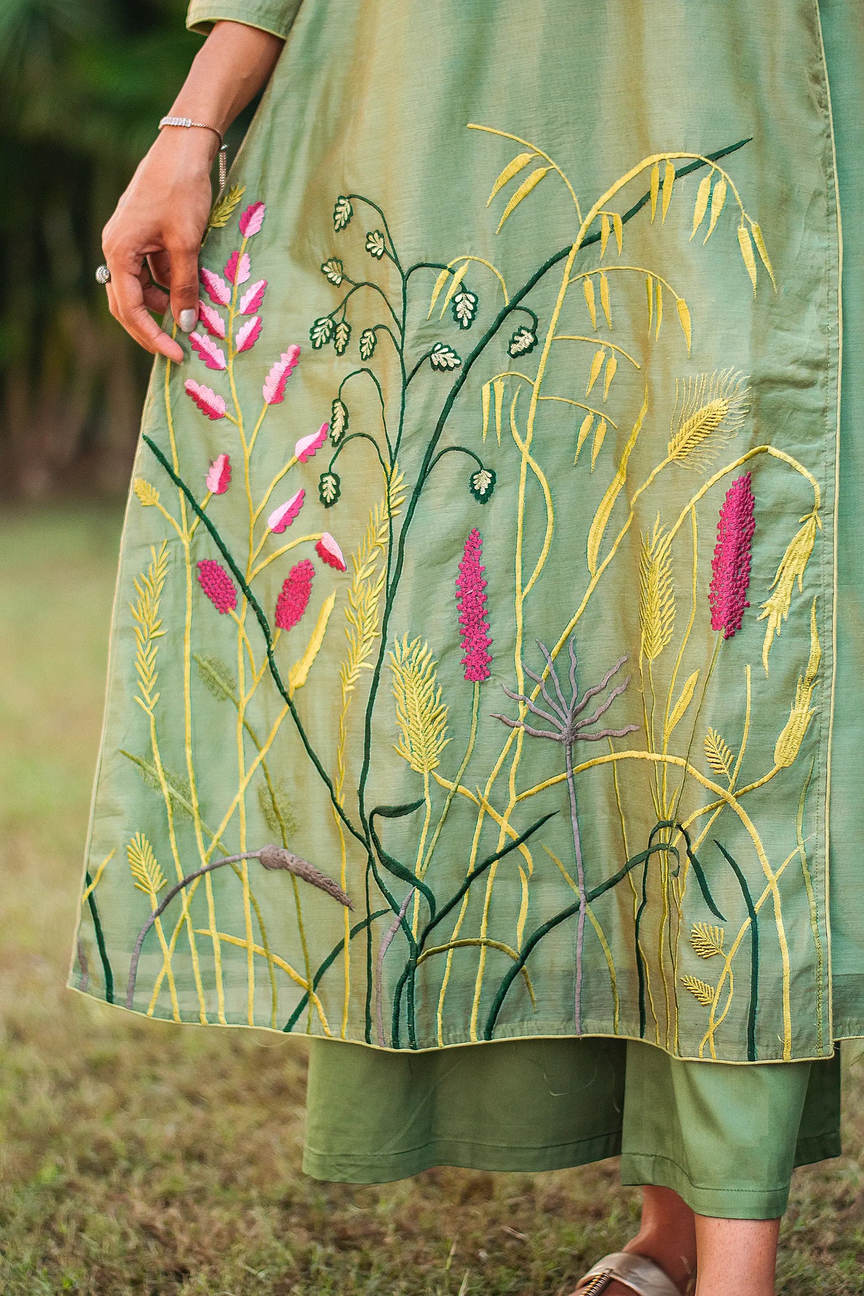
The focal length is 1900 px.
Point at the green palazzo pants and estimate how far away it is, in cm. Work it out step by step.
Pixel: (575, 1116)
Opposite edges: (307, 1104), (836, 1128)
Apparent size = sqrt((836 - 307)**2 + (1128 - 1104)**2) = 530 px
Actual size ~ 37.0 cm
Depth = focal length * actual size / apparent size = 1900 * 37.0 / 530 = 132.6 cm
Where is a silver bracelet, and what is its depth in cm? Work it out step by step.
Pixel: (205, 128)
Opposite edges: (179, 117), (227, 179)
Apparent size = sqrt((227 - 179)**2 + (179 - 117)**2) = 78 px
Actual size ~ 5.5 cm
Depth = focal length * actual size / apparent size = 1900 * 5.5 / 78 = 134.0 cm
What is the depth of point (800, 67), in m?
1.22
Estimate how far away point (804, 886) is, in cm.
119.7
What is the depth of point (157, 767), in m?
1.33
